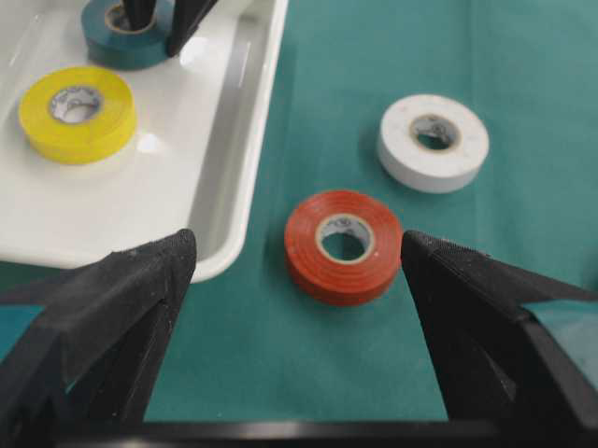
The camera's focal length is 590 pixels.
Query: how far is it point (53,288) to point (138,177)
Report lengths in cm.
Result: 29.6 centimeters
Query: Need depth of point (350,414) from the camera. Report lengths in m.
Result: 0.324 meters
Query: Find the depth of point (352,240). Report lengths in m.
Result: 0.382 meters
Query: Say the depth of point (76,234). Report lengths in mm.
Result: 372 millimeters
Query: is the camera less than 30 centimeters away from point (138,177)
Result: No
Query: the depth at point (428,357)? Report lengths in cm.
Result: 34.4 centimeters
